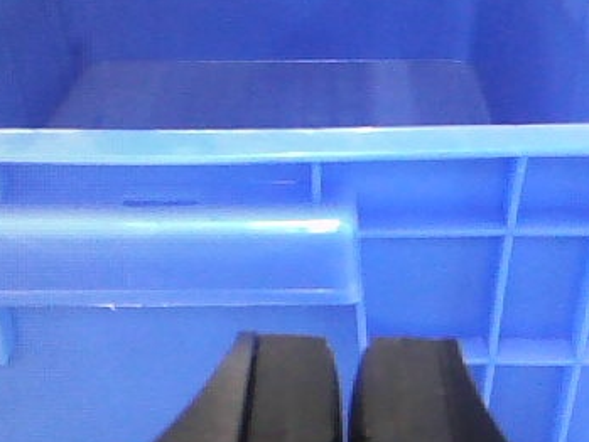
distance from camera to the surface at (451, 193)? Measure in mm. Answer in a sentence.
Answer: The depth is 226 millimetres.
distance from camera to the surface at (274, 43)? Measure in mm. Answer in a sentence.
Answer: The depth is 620 millimetres.
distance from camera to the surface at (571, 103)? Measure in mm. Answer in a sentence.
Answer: The depth is 366 millimetres.
